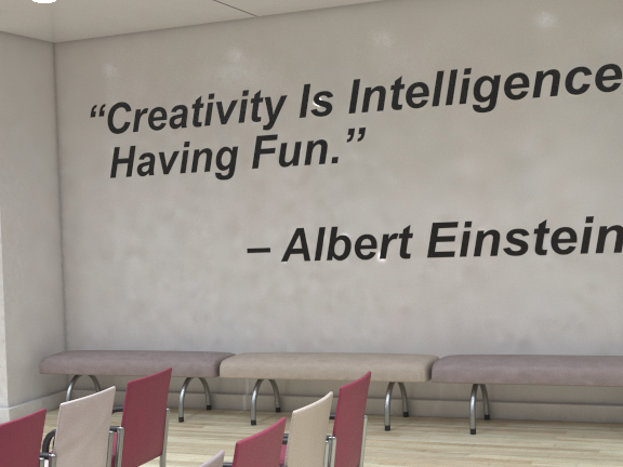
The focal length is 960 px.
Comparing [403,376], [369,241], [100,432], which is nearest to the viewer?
[100,432]

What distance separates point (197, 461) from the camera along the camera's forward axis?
701 cm

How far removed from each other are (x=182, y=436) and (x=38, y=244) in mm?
2537

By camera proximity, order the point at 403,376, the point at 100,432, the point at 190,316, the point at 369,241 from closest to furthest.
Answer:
the point at 100,432 → the point at 403,376 → the point at 369,241 → the point at 190,316

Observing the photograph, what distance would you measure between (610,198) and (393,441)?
2.52 meters

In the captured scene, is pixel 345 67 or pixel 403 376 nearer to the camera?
pixel 403 376

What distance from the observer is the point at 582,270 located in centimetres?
754

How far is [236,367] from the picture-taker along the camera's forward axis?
8119 millimetres

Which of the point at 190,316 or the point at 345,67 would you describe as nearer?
the point at 345,67

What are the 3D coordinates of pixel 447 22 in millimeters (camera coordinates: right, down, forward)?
(1129, -1758, 7868)

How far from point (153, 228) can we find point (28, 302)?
1.32 m

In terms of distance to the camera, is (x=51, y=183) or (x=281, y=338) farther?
(x=51, y=183)

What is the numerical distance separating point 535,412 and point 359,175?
7.95 ft

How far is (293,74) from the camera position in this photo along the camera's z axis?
27.6ft

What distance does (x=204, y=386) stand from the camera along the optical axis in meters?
8.72

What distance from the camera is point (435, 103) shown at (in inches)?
312

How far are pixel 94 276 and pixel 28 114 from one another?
1.66m

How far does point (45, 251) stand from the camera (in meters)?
9.24

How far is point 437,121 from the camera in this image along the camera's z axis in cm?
794

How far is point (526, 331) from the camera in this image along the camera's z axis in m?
7.73

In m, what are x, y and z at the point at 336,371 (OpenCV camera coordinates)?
(0.21, 1.10, 7.76)

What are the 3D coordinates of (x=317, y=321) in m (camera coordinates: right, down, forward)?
(0.05, 0.77, 8.44)

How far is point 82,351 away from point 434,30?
433 centimetres
